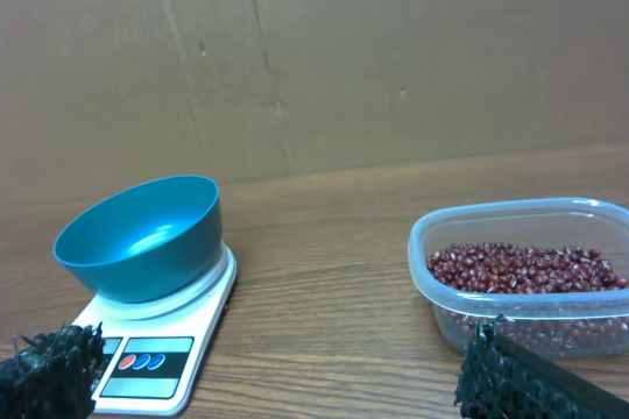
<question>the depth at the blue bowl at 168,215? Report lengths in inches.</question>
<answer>Close to 17.8 inches.</answer>
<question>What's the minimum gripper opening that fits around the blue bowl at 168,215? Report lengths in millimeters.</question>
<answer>That'd be about 138 millimeters.</answer>
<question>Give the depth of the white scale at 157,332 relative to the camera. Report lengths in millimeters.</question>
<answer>About 340 millimeters.</answer>
